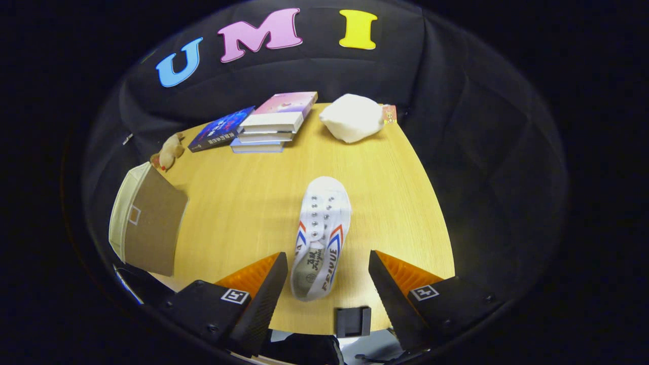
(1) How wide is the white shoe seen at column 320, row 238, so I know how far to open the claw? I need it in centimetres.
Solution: 6.8 centimetres.
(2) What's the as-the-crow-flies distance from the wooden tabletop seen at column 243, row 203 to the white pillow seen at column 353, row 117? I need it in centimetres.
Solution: 34.0 centimetres.
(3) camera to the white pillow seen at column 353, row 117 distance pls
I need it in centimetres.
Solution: 36.3 centimetres.
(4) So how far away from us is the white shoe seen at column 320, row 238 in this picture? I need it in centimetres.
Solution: 22.8 centimetres.
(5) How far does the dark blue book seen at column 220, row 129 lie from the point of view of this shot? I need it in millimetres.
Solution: 437 millimetres.
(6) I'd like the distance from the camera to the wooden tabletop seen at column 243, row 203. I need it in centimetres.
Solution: 33.3 centimetres.
